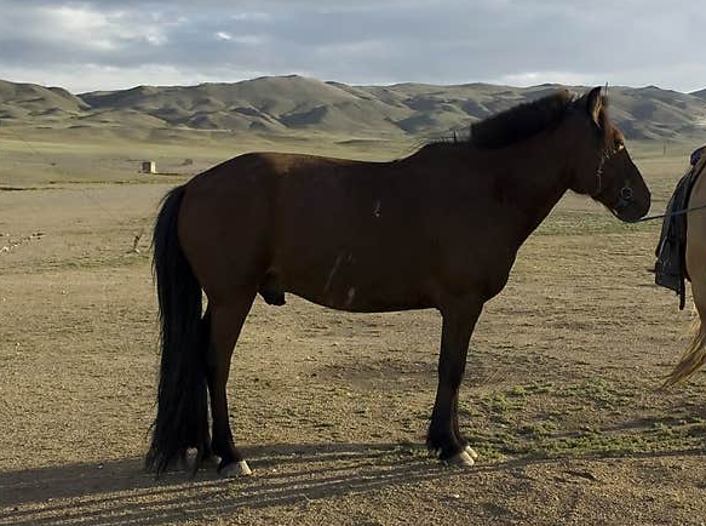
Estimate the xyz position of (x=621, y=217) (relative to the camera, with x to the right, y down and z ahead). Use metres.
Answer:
(1.92, -0.32, 5.77)

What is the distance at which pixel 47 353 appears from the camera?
9.31 metres

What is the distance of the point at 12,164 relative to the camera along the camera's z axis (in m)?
57.1

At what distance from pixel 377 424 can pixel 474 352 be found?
2595 mm

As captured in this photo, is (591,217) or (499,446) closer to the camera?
(499,446)

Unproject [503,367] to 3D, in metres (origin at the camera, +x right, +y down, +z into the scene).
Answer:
(1.53, 1.07, 8.38)

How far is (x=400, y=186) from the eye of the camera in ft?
18.7

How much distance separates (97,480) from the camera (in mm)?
5751

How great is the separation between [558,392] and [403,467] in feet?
7.46

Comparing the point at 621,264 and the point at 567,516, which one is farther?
the point at 621,264

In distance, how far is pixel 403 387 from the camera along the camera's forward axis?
7.83 meters

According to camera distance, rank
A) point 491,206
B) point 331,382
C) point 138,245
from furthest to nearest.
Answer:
point 138,245 → point 331,382 → point 491,206

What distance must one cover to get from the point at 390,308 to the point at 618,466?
1.89 m

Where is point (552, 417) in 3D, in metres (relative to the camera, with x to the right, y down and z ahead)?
(1.65, 1.27, 6.78)

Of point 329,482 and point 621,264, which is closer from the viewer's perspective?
point 329,482

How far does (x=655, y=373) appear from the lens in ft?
26.0

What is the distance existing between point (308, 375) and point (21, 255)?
11757 mm

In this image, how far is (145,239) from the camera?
21.8m

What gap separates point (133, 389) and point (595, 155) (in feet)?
15.6

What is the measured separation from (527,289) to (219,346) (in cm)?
828

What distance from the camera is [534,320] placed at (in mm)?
10668

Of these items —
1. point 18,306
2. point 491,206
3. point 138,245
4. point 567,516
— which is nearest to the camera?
point 567,516

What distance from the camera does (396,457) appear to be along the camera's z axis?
598 centimetres
